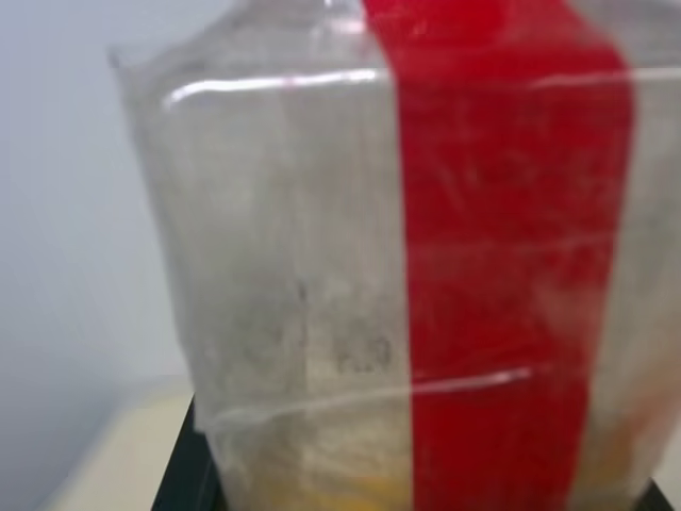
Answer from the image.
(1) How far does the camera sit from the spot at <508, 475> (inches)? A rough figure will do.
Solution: Somewhere near 3 in.
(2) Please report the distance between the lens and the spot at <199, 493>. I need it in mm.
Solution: Looks like 65 mm.
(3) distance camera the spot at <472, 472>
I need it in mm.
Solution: Roughly 76 mm from the viewpoint.
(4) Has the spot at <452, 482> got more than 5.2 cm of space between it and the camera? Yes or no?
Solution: yes
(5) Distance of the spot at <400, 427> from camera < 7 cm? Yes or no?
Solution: no
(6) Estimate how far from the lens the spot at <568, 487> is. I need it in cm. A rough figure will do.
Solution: 7 cm or so.
